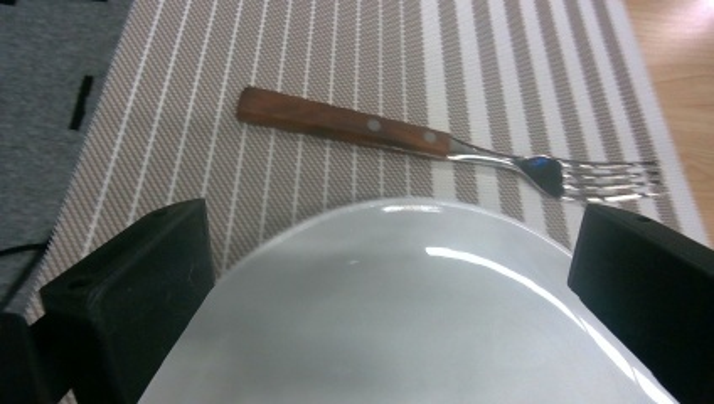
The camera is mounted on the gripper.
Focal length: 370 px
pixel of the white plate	(404, 310)
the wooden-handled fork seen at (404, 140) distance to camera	170 mm
